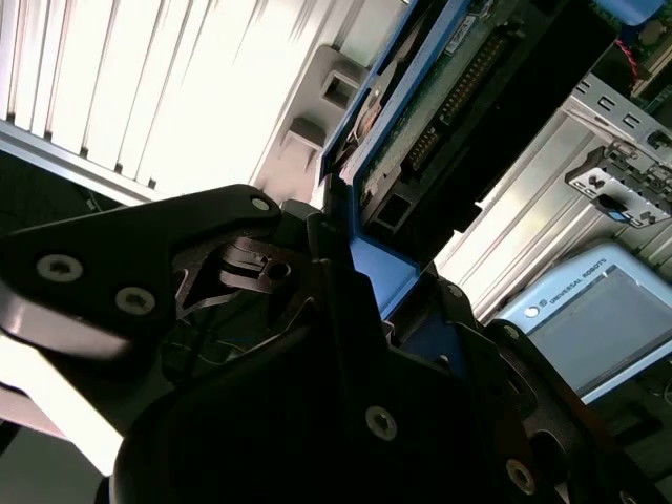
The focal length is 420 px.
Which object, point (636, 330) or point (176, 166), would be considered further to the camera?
point (636, 330)

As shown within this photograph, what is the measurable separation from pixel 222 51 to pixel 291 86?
7.5 centimetres

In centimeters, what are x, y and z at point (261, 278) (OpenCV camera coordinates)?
(-1.9, 0.8, 11.0)

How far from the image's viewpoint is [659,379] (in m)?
1.697

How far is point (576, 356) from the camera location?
0.568m

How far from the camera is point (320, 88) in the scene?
0.418 metres

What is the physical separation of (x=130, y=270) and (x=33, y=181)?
1.668 metres

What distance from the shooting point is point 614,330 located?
546 millimetres

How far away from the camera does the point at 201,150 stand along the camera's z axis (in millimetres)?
464

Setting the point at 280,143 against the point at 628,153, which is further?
the point at 280,143

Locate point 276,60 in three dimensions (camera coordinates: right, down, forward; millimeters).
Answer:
(-58, -189, 412)

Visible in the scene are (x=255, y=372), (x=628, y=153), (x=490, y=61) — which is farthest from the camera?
(x=628, y=153)

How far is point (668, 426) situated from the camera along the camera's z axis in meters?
1.917

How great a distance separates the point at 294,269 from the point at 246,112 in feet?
1.215

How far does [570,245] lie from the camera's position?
0.514 m

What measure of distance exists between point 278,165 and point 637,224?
35.0 cm

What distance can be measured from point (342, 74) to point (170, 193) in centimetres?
25.2

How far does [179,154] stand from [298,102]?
151 millimetres

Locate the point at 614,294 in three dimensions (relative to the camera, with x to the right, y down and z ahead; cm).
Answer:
(35.0, 5.6, 51.3)

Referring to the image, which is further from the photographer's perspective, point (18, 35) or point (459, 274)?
point (459, 274)

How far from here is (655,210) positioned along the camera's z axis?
338mm

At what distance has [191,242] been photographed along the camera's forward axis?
8.8 centimetres

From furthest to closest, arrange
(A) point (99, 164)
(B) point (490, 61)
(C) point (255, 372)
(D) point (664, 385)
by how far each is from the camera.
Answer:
(D) point (664, 385) → (A) point (99, 164) → (B) point (490, 61) → (C) point (255, 372)
